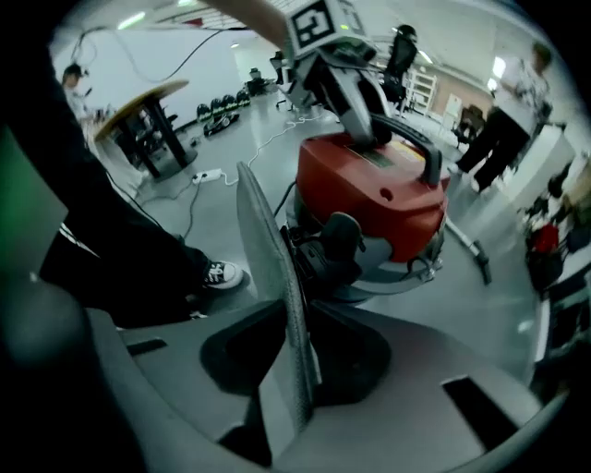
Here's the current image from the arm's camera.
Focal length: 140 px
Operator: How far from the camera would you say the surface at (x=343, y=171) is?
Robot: 4.9 inches
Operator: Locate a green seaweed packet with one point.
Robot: The camera can't see the green seaweed packet from here.
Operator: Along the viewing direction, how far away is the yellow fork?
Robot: I don't see the yellow fork anywhere in the frame.
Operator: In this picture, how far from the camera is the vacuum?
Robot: 4.3 inches
